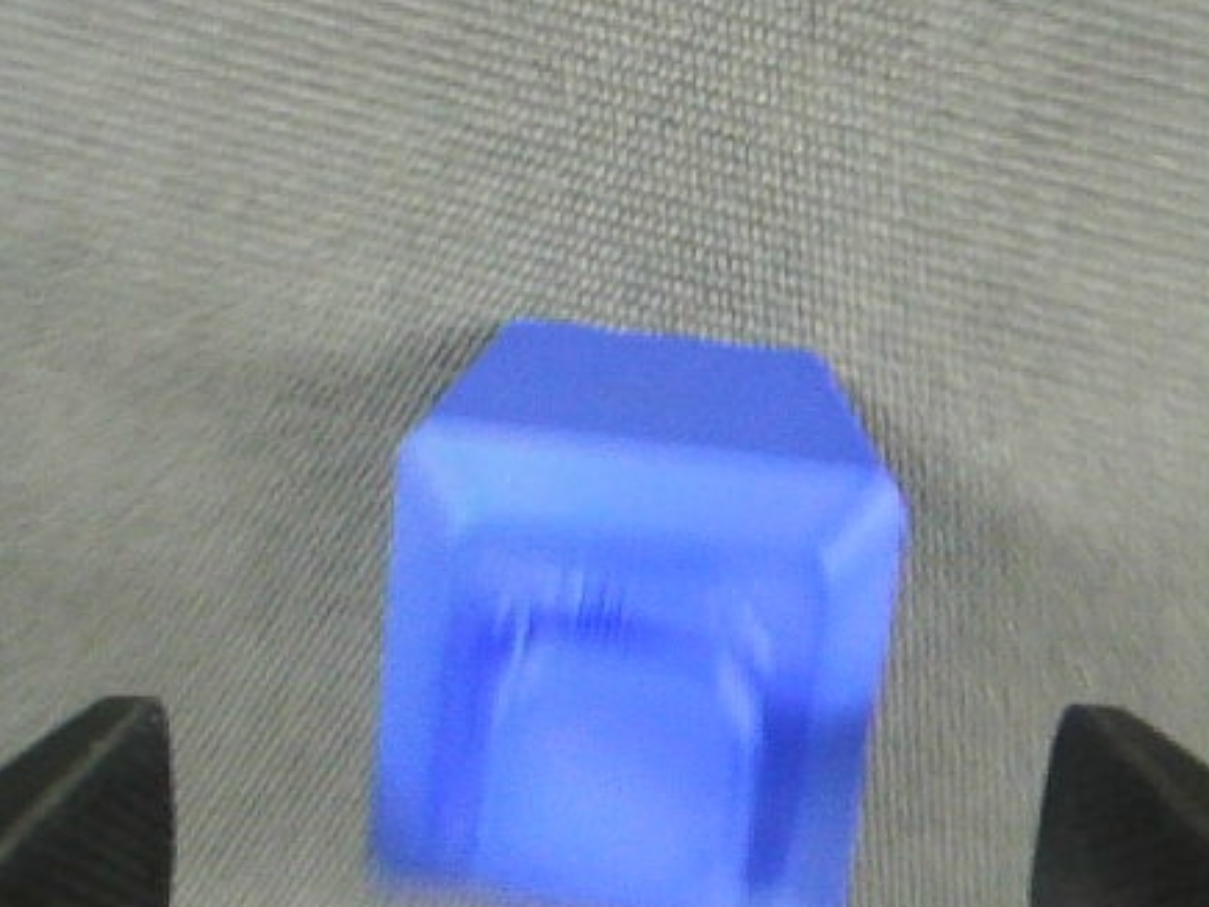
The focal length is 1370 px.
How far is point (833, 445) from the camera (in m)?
0.134
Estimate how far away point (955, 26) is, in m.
0.182
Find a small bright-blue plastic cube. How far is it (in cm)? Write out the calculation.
Position in the image: (650, 531)
Endpoints: (390, 587), (884, 661)
Size in pixels = √((884 − 390)² + (661 − 587)²) = 500 px
Physical size ≈ 4.6 cm
Distance from the camera = focal length × physical size ÷ size in pixels = 1370 × 4.6 ÷ 500 = 12.6 cm
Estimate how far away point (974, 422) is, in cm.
19.3
